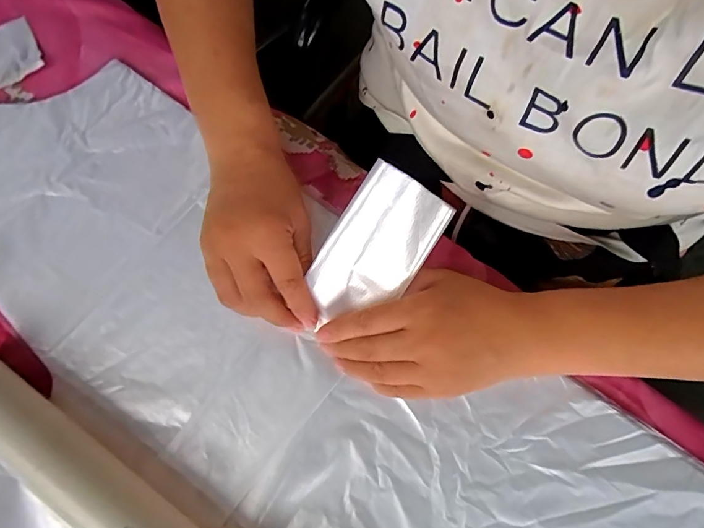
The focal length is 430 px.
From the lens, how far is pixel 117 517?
25.0 cm

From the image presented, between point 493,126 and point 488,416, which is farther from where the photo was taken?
point 488,416

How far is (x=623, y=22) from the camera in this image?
18.6cm

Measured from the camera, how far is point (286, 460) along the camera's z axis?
0.288 metres

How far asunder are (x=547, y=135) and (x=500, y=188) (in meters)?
0.079

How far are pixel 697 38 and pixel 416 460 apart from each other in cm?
27.1

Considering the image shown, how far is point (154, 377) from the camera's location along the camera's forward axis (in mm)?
309

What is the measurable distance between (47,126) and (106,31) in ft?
0.333

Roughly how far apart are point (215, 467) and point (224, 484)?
1.3 cm

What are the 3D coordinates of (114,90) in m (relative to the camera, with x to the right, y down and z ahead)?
(-0.198, -0.145, 0.370)

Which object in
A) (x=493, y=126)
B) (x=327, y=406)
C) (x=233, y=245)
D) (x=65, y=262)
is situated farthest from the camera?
(x=65, y=262)

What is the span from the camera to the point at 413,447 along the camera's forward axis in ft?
0.944

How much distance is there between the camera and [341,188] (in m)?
0.344

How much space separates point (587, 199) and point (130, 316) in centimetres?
31.6

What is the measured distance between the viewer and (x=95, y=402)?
30.4 cm

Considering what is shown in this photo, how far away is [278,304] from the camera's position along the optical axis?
0.929 ft

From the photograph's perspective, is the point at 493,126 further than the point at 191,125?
No

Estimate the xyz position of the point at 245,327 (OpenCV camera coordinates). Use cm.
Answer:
(-7.6, 4.6, 31.5)

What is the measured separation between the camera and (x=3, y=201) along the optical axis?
0.346 m

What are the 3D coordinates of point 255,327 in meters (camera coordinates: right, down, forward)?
(-0.069, 0.046, 0.314)

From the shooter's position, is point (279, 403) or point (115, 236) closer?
point (279, 403)

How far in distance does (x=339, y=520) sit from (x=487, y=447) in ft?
0.354

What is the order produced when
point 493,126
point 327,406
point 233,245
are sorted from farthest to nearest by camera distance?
1. point 327,406
2. point 233,245
3. point 493,126
